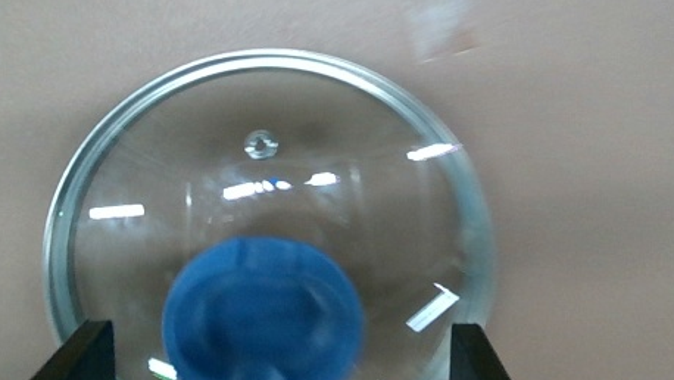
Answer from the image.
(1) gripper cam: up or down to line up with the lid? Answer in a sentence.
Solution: Nudge it up.
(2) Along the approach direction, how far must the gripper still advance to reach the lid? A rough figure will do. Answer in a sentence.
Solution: It's 6 centimetres.
